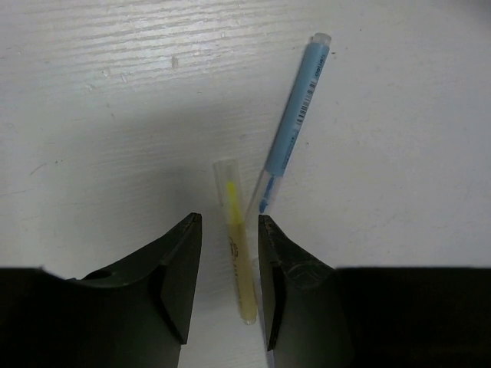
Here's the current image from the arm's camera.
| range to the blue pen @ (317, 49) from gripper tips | 10.5 cm. |
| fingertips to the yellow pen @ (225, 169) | 4.2 cm. |
